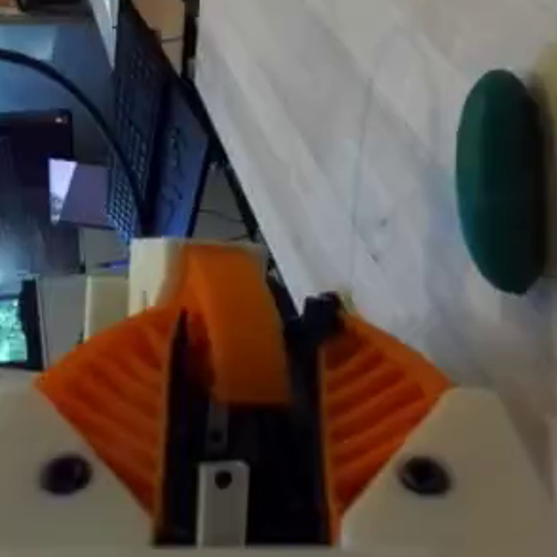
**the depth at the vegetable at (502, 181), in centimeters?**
In camera coordinates, the vegetable at (502, 181) has a depth of 27.5 cm.

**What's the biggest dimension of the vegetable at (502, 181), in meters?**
The real-world length of the vegetable at (502, 181) comes to approximately 0.090 m.

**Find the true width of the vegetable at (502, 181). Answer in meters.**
Edge to edge, the vegetable at (502, 181) spans 0.038 m.

